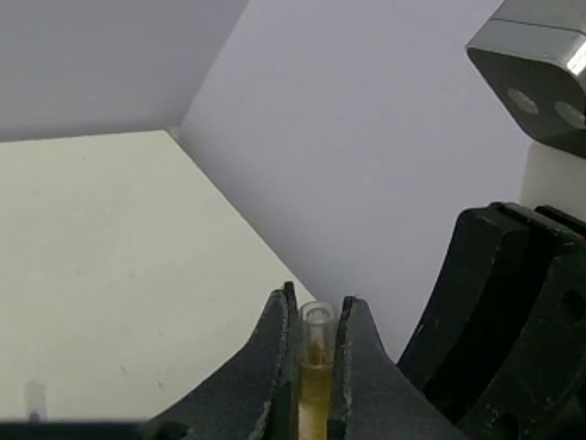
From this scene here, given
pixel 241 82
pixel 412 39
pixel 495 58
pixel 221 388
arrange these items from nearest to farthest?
pixel 221 388 < pixel 495 58 < pixel 412 39 < pixel 241 82

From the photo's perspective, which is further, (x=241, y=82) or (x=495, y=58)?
(x=241, y=82)

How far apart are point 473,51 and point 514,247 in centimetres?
5.2

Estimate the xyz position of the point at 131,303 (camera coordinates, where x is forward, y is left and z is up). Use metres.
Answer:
(0.667, 0.158, -0.083)

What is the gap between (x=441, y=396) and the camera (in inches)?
6.86

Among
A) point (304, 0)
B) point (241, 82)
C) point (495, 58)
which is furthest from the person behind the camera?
point (241, 82)

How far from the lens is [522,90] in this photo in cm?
16.5

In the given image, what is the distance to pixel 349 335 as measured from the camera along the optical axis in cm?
11.4

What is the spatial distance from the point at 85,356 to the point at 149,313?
0.088 m

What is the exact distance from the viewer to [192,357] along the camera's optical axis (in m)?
0.658

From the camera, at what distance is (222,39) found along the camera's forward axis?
877 millimetres

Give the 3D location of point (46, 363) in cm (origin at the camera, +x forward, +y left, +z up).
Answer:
(57.1, 20.5, -12.0)

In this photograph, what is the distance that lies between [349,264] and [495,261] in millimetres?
676

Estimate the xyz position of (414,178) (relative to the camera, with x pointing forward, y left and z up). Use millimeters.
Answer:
(772, -143, 49)

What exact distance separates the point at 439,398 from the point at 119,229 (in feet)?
1.985

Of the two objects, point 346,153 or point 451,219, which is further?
point 346,153

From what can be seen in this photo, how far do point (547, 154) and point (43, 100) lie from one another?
0.668 metres

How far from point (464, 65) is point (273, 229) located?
336mm

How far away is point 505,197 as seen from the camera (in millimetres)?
715

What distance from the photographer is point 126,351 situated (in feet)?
2.040

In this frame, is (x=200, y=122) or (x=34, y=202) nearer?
(x=34, y=202)

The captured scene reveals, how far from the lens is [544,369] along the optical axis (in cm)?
14.6

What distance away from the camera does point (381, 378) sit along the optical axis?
9.5 cm
